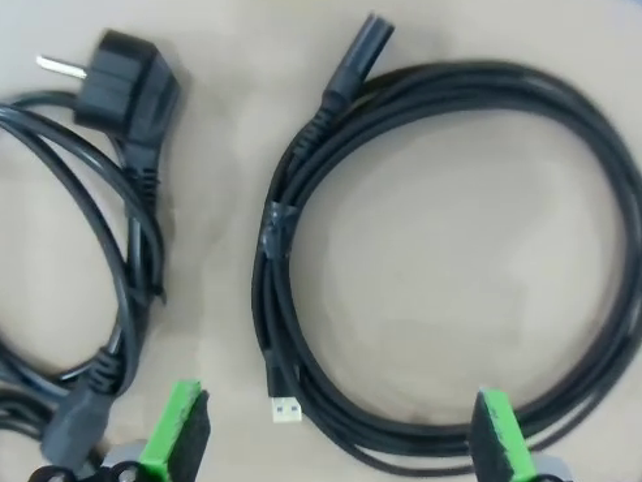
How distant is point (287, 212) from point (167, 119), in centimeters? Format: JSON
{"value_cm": 5.5}
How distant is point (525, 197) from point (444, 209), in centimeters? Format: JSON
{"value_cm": 3.3}
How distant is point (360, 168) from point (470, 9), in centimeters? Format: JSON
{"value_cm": 7.4}
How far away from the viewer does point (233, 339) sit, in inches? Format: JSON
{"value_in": 7.6}
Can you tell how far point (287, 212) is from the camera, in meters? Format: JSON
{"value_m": 0.167}
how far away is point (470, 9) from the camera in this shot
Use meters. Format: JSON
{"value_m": 0.156}
